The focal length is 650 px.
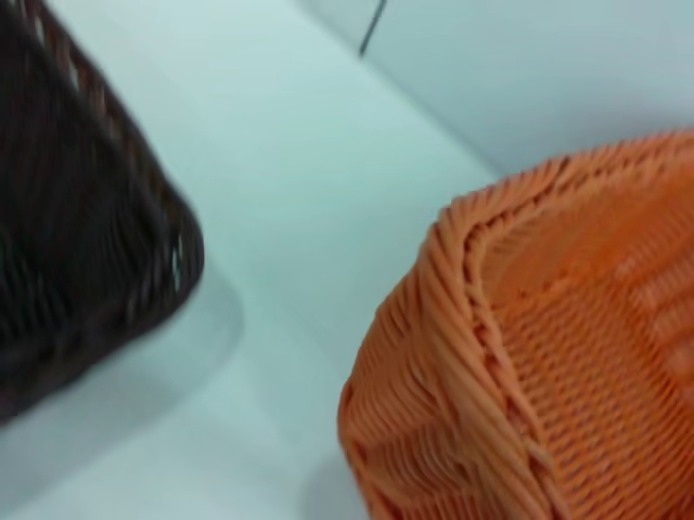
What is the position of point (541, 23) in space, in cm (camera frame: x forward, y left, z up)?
(38.4, -10.9, 13.9)

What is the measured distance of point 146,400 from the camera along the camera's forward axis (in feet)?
0.944

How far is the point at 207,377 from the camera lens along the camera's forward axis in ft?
0.986

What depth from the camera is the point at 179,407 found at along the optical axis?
0.950ft

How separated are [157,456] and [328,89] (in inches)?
9.93

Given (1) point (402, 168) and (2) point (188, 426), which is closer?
(2) point (188, 426)

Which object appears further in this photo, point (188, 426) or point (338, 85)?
point (338, 85)

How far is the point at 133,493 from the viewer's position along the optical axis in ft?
0.882

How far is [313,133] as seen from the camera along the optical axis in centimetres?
40.1

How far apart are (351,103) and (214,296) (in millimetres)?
173

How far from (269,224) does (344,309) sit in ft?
0.202

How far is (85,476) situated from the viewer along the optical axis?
265 mm

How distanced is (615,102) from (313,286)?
208 millimetres

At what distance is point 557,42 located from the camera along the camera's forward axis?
0.386 m

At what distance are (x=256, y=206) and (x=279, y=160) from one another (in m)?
0.037

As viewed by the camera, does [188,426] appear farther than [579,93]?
No

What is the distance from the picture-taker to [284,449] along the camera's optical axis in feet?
0.971

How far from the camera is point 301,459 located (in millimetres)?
296

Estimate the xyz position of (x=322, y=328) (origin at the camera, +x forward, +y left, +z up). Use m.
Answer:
(0.334, 0.016, -0.034)

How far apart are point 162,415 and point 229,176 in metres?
0.138

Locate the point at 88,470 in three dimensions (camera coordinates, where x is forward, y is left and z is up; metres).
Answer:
(0.267, 0.107, -0.084)
